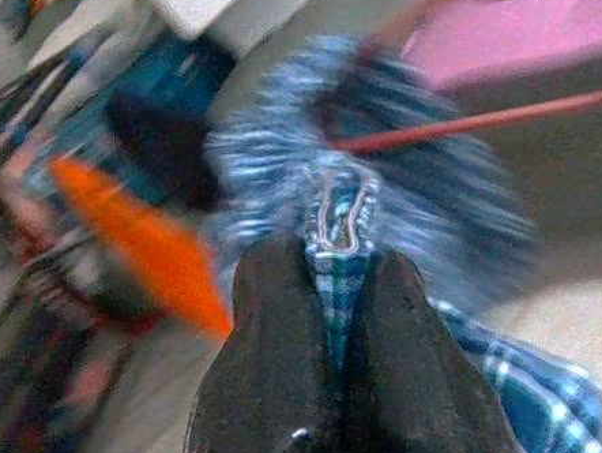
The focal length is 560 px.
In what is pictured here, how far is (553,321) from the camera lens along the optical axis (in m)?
0.983

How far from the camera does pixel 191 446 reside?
0.202 ft

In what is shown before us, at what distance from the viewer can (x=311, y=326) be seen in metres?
0.068

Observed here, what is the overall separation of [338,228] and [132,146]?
83.0 centimetres

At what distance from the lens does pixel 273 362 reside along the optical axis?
0.063m

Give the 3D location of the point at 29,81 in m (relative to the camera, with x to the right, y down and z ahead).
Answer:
(-0.447, -0.238, 0.898)

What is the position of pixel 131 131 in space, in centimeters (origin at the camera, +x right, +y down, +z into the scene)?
(-26.2, -14.6, 84.9)

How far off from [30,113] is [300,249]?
30.77 inches

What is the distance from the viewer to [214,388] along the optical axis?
0.211ft

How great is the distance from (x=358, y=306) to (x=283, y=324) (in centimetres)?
1.3

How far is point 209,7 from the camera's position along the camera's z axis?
1.053 metres

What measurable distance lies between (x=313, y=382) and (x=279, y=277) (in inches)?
0.68

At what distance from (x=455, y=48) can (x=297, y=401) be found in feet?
2.937

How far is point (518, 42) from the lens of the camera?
80.5 cm

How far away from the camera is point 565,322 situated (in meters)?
0.967

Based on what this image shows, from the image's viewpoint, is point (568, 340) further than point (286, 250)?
Yes

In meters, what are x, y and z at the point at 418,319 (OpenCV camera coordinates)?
(0.015, 0.012, 0.070)

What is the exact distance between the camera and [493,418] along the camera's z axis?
2.42 inches
